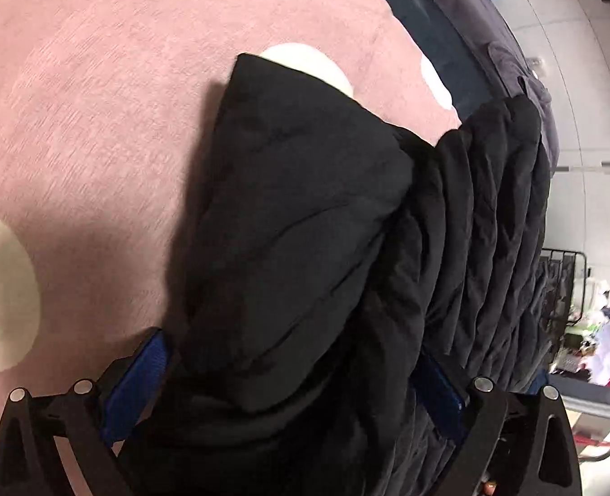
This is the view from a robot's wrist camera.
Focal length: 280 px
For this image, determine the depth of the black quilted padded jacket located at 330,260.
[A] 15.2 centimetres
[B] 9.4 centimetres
[B] 9.4 centimetres
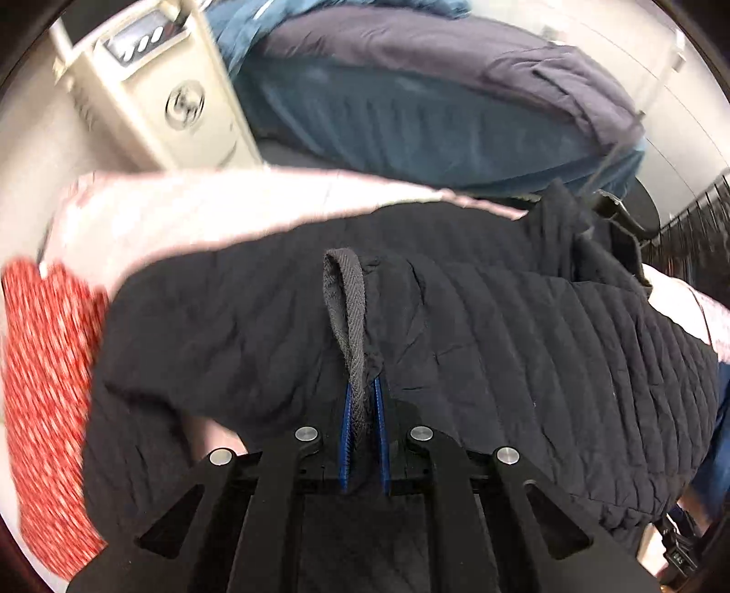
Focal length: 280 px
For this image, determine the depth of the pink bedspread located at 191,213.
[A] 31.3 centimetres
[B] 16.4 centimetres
[A] 31.3 centimetres
